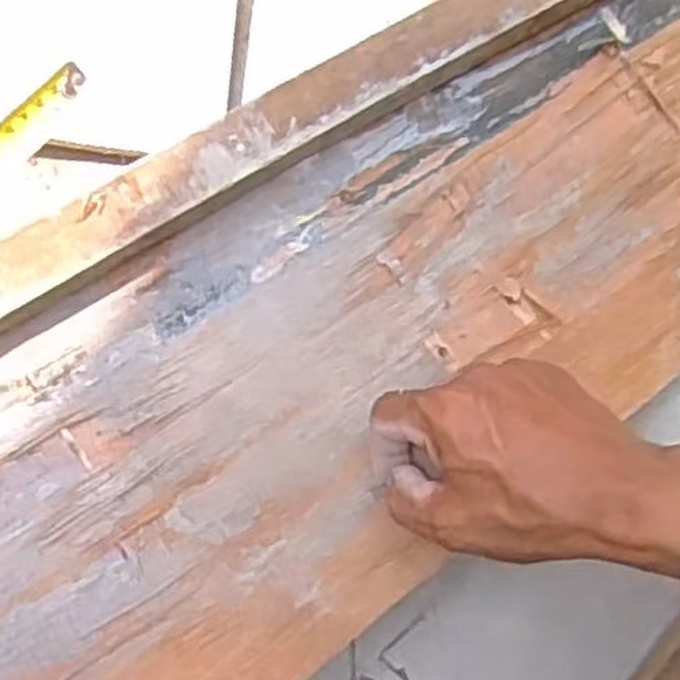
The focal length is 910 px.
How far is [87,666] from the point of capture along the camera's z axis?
43.7 centimetres

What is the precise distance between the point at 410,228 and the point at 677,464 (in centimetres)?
21.3

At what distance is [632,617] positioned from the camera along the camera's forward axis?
0.55 metres

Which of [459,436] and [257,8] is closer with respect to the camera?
[459,436]

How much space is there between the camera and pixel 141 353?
0.47 m

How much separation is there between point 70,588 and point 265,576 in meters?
0.10

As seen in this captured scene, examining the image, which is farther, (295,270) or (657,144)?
(657,144)

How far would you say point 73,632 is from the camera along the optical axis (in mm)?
437

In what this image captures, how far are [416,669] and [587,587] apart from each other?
0.11 metres

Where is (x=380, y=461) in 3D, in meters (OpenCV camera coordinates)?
(0.020, 0.062, 0.472)

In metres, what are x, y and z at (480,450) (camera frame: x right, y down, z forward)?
(0.061, 0.048, 0.403)

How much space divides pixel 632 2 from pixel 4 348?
1.514ft

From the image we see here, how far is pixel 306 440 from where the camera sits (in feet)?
1.61

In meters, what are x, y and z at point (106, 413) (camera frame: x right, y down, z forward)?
(-0.121, 0.038, 0.462)

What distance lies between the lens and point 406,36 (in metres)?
0.53

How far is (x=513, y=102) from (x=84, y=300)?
293mm

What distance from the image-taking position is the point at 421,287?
0.53 m

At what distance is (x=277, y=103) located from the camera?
0.49 meters

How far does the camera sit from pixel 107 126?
600 millimetres

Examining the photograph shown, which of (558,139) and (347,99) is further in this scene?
(558,139)

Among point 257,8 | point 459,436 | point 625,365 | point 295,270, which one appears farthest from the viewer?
point 257,8

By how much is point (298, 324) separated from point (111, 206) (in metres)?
0.12

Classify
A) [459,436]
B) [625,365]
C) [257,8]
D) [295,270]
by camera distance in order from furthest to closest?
[257,8] > [625,365] > [295,270] > [459,436]
